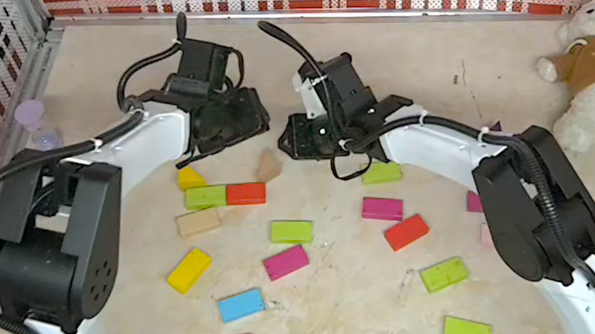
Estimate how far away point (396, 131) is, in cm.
75.2
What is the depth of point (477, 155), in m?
0.649
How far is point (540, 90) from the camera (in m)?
1.124
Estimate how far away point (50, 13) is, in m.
1.282
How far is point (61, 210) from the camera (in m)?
0.560
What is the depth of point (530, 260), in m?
0.610
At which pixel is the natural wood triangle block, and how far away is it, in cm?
(269, 164), 102.8 cm
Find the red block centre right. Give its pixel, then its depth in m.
(403, 234), 0.953 m
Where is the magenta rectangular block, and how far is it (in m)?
(278, 266), 0.918 m
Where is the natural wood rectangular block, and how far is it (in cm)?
(187, 222), 95.9 cm
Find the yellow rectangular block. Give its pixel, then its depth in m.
(189, 269), 0.914 m
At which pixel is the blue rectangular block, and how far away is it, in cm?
(238, 305), 88.7 cm
